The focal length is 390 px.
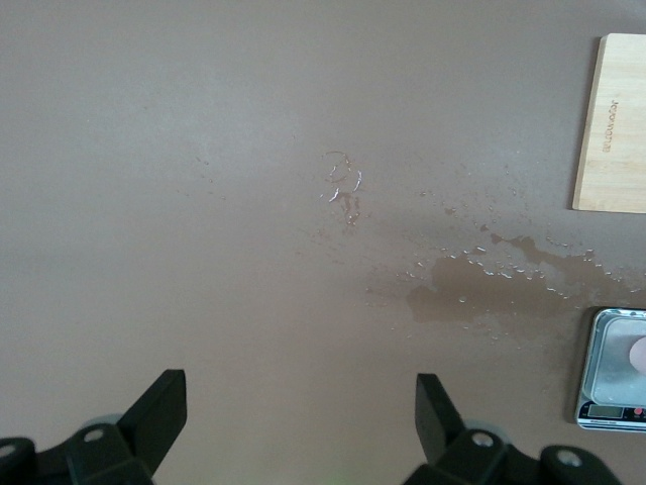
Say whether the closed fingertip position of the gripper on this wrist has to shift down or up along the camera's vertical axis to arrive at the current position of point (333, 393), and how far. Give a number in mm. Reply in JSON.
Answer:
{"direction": "down", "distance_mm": 178}

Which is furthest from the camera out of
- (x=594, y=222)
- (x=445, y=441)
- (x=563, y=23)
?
(x=594, y=222)

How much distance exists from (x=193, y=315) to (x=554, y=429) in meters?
0.62

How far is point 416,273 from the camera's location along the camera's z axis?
60.2 cm

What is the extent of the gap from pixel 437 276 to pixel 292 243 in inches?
9.02

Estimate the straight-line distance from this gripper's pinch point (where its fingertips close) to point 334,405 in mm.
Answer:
520

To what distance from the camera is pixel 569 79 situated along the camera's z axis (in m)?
0.55

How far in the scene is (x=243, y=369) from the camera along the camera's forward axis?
63.3 cm

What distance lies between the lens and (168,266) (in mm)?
603

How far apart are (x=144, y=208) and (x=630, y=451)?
883 mm

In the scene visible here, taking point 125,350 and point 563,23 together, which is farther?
point 125,350

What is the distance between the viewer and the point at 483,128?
1.842ft

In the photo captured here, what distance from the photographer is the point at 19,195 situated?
58.4 centimetres

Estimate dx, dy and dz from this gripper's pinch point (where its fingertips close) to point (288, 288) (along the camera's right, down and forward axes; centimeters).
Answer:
(-4.9, 0.2, 44.4)

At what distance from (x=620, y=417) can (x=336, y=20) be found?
740mm

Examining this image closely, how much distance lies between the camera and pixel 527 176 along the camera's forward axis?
0.57 meters

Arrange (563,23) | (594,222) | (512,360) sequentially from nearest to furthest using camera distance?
(563,23), (594,222), (512,360)

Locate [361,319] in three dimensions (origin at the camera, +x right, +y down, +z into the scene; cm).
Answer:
(5.6, 11.5, 61.7)

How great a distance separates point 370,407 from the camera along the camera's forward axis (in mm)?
644

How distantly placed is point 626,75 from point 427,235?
0.35m

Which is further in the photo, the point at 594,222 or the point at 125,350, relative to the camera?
the point at 125,350

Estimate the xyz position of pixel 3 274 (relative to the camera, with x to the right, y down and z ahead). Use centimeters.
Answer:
(-50.5, 4.3, 60.7)

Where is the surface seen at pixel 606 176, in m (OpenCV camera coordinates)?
(0.405, -0.102, 0.561)

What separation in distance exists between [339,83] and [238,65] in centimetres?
14.4

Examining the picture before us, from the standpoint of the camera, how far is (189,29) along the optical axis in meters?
0.54

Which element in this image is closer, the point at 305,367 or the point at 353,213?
the point at 353,213

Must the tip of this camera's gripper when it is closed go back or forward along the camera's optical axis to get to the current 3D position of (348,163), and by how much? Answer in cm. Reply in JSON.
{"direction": "forward", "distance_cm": 40.8}
